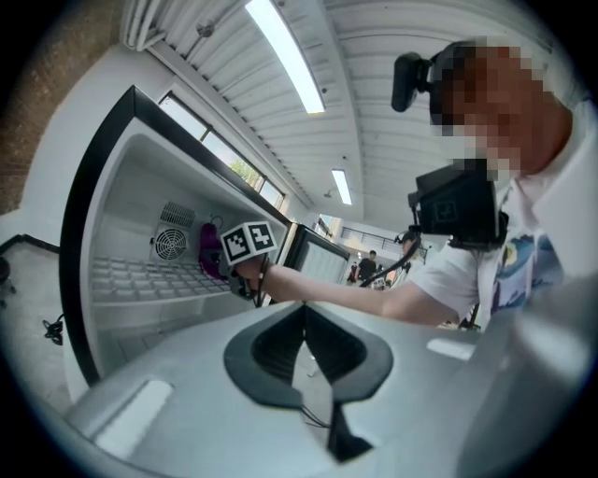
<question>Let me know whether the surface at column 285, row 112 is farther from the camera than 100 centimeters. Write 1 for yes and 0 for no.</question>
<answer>1</answer>
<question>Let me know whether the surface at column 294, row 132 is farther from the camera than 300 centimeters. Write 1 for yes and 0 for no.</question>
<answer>0</answer>
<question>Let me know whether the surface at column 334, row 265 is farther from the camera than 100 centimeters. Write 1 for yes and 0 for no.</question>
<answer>0</answer>
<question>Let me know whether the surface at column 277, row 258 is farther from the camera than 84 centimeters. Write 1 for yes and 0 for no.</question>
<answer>0</answer>
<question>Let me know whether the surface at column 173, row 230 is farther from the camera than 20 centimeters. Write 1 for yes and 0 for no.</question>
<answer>1</answer>
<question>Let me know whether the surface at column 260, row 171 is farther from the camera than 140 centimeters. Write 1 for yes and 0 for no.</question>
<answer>1</answer>
